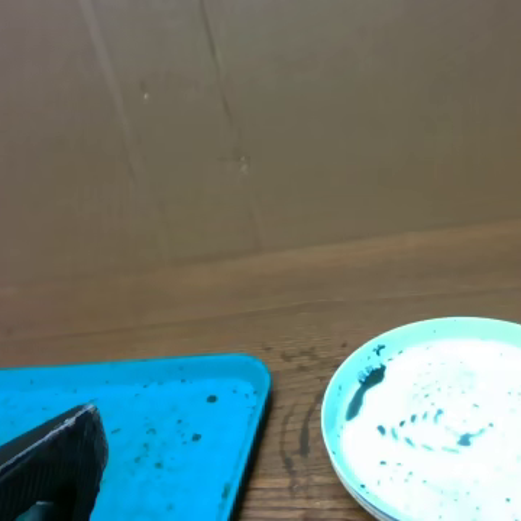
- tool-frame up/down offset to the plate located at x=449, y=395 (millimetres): 153 down
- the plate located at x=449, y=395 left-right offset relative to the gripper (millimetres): 84 right
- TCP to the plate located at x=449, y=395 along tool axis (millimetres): 188
